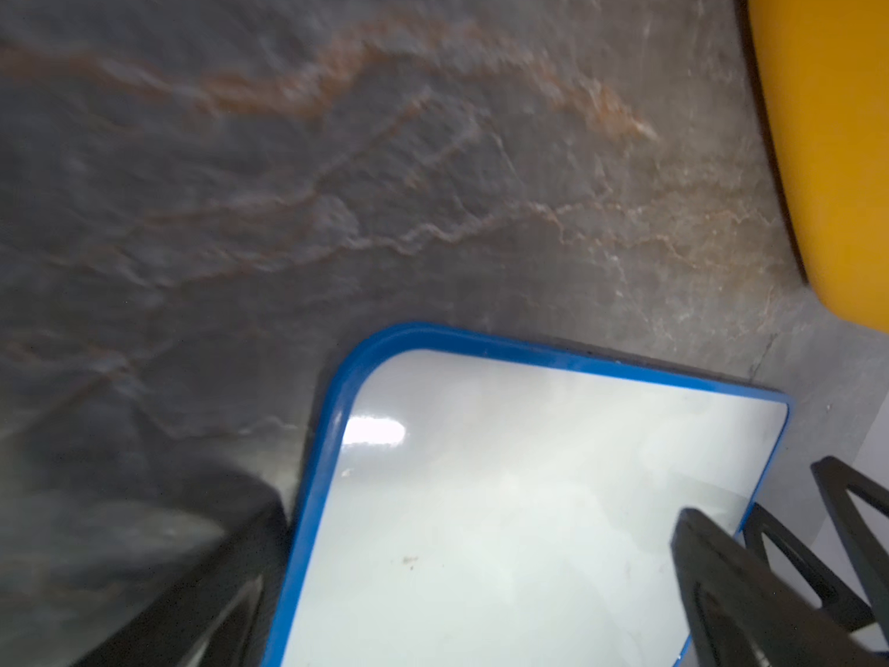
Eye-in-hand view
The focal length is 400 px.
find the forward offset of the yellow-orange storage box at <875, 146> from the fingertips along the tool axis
approximately 6.8 cm
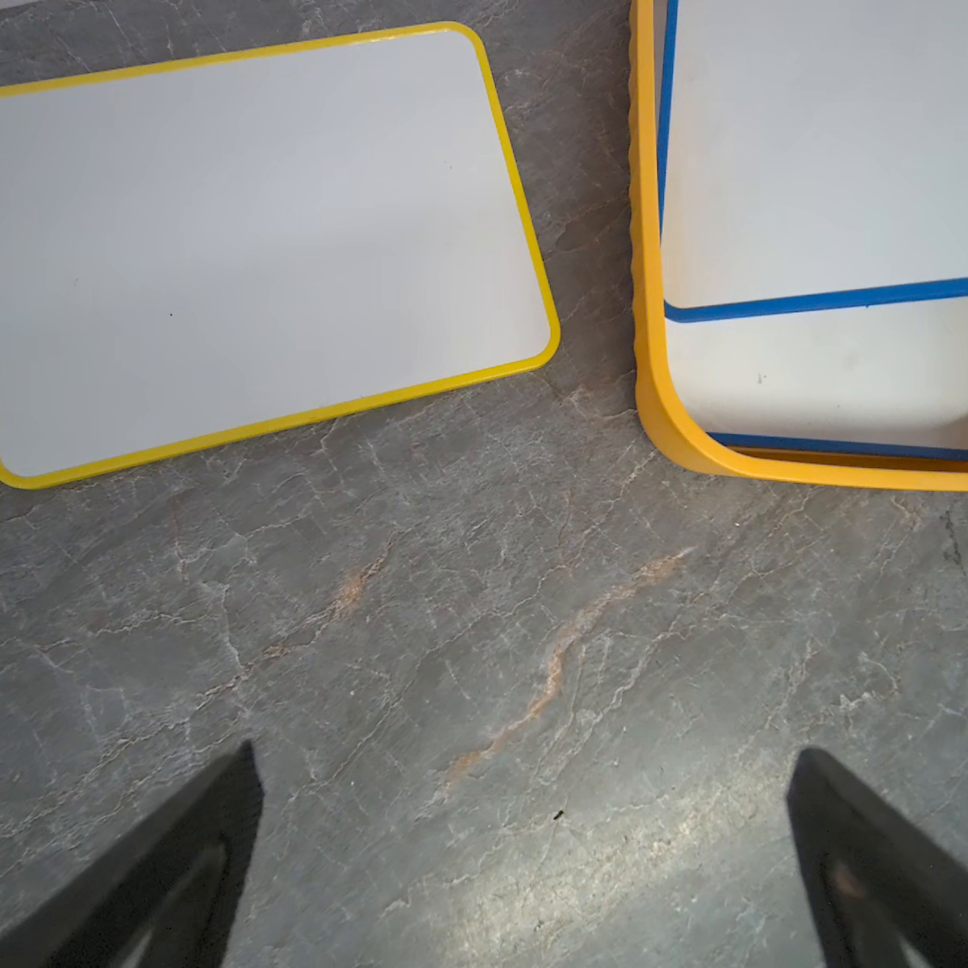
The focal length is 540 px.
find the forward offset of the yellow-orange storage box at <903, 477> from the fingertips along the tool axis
approximately 15.5 cm
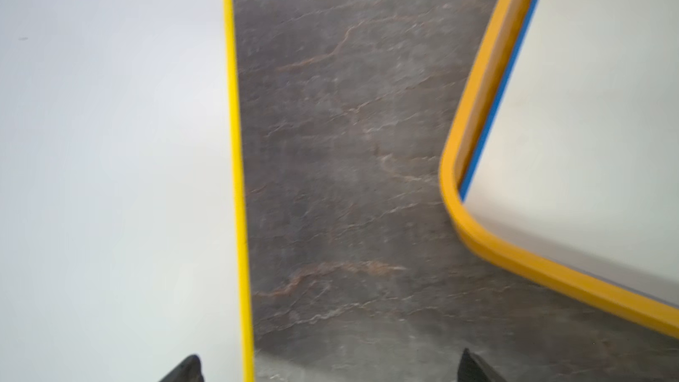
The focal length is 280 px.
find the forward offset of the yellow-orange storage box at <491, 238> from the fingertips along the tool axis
approximately 7.8 cm
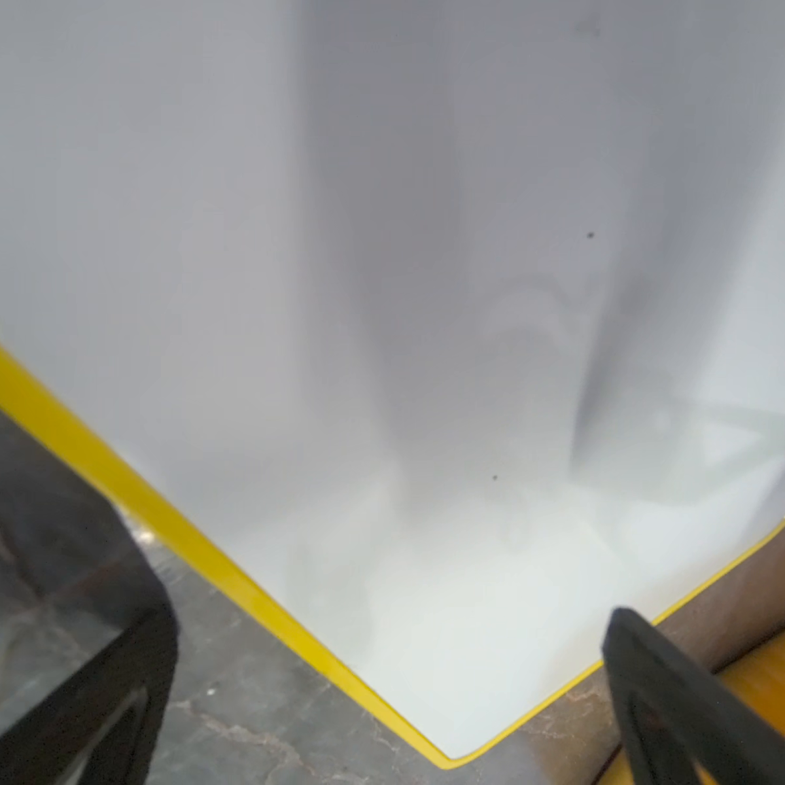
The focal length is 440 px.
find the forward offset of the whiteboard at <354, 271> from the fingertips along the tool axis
approximately 1.2 cm
